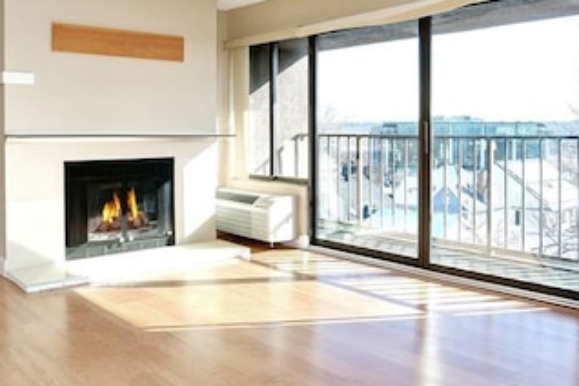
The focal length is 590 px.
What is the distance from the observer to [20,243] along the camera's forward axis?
456cm

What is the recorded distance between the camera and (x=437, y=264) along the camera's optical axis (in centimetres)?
471

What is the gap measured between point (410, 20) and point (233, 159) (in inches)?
102

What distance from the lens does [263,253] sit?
18.1 ft

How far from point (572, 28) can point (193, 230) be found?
3572 mm

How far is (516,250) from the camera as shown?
4737mm

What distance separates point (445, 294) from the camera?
13.9ft

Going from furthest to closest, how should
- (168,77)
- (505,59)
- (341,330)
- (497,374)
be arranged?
1. (168,77)
2. (505,59)
3. (341,330)
4. (497,374)

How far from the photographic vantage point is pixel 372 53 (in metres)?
5.14

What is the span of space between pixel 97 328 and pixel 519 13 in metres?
3.49

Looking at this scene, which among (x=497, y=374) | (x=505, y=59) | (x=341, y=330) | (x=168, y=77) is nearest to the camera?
(x=497, y=374)

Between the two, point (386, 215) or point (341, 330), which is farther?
point (386, 215)

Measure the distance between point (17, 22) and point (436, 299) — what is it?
371 cm

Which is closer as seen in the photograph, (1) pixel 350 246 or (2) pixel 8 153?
(2) pixel 8 153

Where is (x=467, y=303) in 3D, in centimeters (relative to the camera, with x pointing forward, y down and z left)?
(400, 71, -116)

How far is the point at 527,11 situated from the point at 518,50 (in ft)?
0.88

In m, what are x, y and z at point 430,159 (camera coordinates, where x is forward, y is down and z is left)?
(4.67, -0.28, -1.11)

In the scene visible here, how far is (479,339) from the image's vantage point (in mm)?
3340

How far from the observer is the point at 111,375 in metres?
2.80

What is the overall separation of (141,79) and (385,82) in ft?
7.04

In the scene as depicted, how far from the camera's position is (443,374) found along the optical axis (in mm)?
2874

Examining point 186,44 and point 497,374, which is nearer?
point 497,374

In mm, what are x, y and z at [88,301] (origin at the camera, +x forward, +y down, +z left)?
(3967, 716, 1353)
